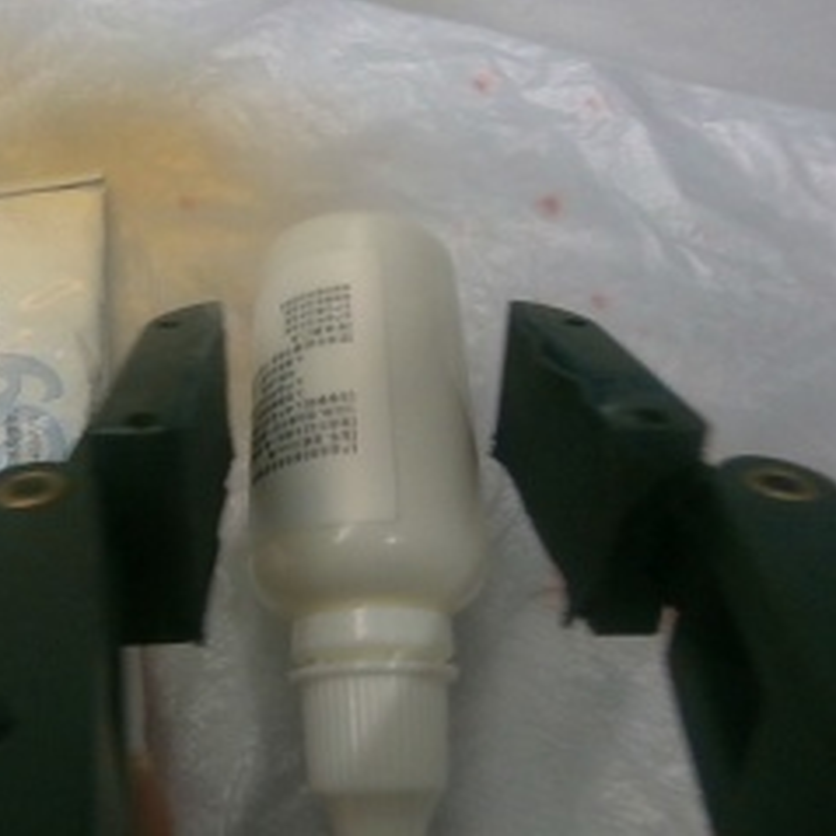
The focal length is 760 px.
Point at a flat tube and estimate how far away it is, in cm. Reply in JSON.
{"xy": [5, 372], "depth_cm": 11.4}
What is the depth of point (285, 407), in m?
0.097
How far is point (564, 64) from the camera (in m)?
0.178
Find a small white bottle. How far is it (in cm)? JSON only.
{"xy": [365, 477], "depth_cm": 9.1}
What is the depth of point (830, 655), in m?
0.055
